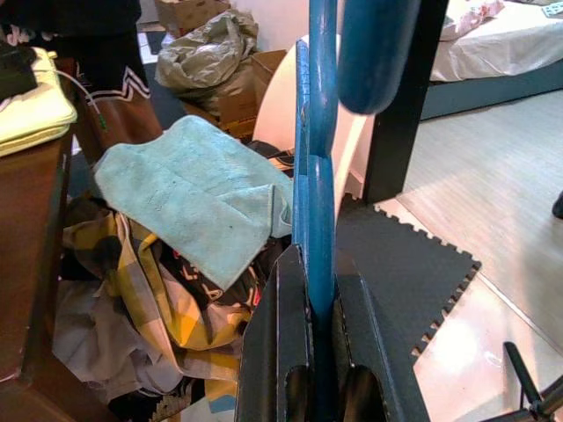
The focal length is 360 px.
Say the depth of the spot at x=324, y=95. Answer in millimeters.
about 80 millimeters
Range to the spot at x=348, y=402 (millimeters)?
about 65 millimeters
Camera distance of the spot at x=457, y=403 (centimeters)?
about 83.0 centimeters
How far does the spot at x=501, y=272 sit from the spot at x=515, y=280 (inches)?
about 1.6 inches
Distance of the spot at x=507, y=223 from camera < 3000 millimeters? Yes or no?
yes
